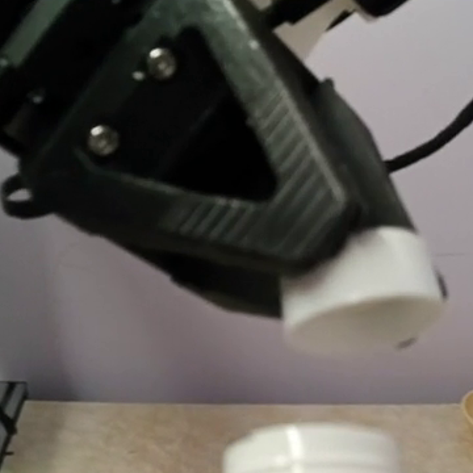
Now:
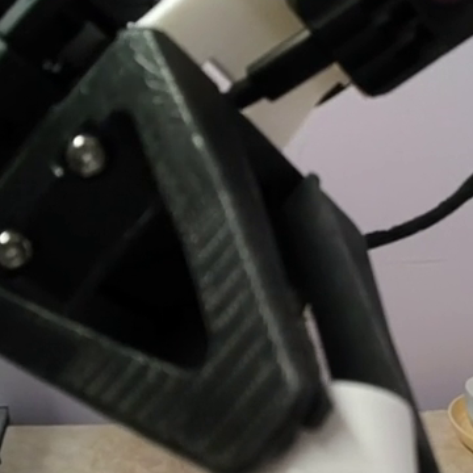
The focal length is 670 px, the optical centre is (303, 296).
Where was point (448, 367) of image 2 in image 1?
[464, 361]
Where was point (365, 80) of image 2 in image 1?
moved
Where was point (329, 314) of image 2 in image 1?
moved
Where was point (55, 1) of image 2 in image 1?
moved
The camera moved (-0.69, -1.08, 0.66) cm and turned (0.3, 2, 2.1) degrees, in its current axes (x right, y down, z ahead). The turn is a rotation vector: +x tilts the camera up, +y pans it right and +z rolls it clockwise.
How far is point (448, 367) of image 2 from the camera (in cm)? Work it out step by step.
Same point in image 1: (464, 361)
Lens distortion: small
Corrected for the turn = (464, 361) rotated by (-0.3, -2, -2.1) degrees = (442, 359)
Parallax in y = 359 - 367 = -8 px, too small to triangulate
Estimated depth ≈ 85.8 cm
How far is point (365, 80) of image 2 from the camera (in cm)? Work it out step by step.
Same point in image 1: it moved, so can't triangulate
Estimated depth ≈ 14.4 cm
